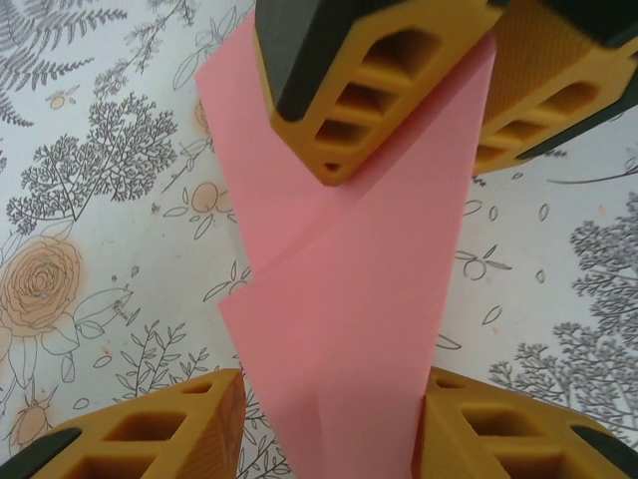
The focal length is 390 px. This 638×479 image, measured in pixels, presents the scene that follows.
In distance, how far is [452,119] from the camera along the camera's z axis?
7.6 centimetres

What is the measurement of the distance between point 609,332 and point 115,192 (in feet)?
0.606

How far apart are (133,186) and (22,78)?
103 mm

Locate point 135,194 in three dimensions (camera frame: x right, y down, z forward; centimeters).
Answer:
(-7.5, -1.9, 16.3)

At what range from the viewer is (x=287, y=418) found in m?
0.116

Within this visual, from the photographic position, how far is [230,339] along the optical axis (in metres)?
0.136

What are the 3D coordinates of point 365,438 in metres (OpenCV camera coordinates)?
(0.013, 0.050, 0.097)

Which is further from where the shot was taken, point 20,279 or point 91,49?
point 91,49

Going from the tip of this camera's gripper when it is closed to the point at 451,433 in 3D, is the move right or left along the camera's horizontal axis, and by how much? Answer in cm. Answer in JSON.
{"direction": "right", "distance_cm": 2.0}

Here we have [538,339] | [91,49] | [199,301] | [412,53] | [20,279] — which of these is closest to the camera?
[412,53]

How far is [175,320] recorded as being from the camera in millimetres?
142

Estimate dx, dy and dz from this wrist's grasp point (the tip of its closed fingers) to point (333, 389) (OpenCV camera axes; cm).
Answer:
(0.3, 0.5, 1.1)

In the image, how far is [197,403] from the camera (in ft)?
0.238

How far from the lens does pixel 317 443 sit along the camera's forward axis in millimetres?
110

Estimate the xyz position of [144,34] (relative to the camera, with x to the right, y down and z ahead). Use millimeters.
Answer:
(-84, -101, 192)

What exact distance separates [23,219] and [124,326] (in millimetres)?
76

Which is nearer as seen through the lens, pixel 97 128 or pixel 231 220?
pixel 231 220

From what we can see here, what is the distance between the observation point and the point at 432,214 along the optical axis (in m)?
0.082

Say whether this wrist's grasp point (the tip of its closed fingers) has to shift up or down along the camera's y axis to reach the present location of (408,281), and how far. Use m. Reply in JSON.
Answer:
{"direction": "up", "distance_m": 0.025}

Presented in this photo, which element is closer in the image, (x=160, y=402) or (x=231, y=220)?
(x=160, y=402)

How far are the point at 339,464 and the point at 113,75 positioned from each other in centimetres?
19.3

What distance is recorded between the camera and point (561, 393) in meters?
0.110

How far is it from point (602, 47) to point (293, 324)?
0.094 m

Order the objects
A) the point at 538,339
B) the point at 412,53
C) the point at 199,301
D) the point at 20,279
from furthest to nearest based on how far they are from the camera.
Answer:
the point at 20,279 → the point at 199,301 → the point at 538,339 → the point at 412,53

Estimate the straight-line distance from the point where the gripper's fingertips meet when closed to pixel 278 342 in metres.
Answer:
0.030

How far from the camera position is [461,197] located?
77 millimetres

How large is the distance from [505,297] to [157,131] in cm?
15.3
